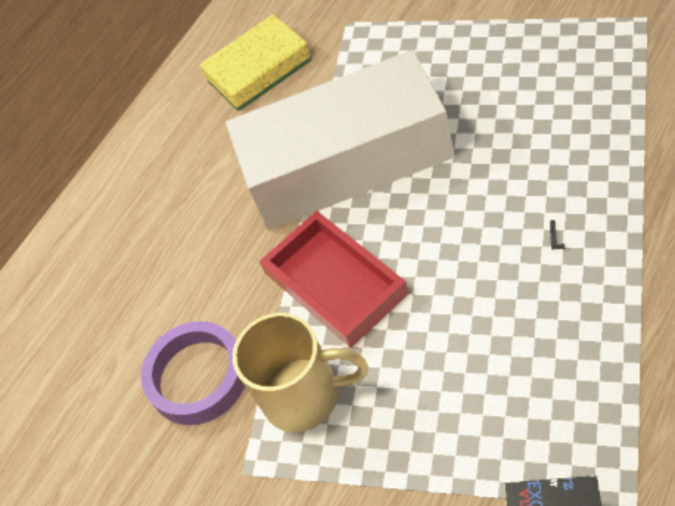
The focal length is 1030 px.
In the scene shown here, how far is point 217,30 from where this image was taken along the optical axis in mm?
1264

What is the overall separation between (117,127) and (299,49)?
232 mm

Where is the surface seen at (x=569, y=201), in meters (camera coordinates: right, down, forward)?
(0.231, -0.051, 1.021)

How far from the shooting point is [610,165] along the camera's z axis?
3.392 feet

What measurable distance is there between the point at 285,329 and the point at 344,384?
7.3 centimetres

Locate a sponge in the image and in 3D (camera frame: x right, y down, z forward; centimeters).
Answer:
(257, 62), at (-9.1, -21.6, 117.6)

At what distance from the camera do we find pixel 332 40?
1214mm

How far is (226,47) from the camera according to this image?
1.200m

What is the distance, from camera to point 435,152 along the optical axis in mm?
1063

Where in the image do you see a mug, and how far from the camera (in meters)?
(282, 362), 0.979 meters

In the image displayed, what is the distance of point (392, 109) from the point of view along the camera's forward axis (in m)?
1.033

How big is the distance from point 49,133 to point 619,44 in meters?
1.697

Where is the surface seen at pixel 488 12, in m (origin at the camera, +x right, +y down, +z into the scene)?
(0.175, -0.278, 1.186)

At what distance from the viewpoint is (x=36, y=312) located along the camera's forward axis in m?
1.087

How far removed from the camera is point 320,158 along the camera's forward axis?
101.8 centimetres

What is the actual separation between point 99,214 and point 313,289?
27.5cm
